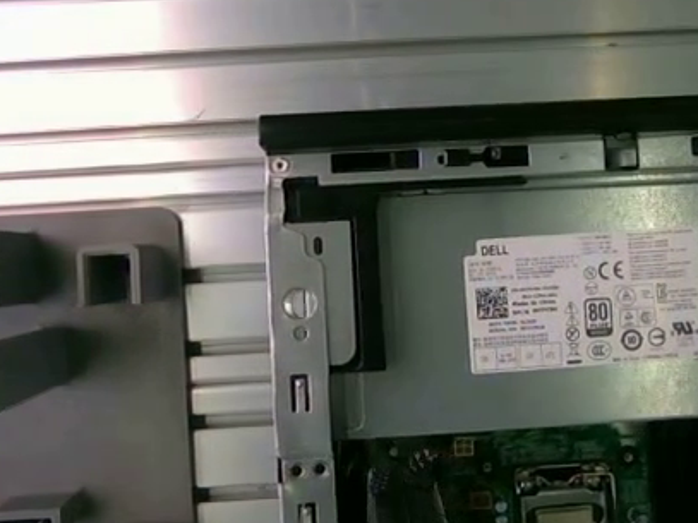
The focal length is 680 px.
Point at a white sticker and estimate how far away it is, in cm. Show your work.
Position in the image: (589, 299)
Opposite edges: (581, 233), (590, 365)
Apparent span = √((590 − 581)² + (365 − 233)²) = 132 px
Actual span ≈ 4.2 cm
Depth = focal length × actual span / apparent span = 680 × 4.2 / 132 = 21.6 cm
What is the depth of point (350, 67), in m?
0.38
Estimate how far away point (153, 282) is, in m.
0.34
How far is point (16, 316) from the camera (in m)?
0.36
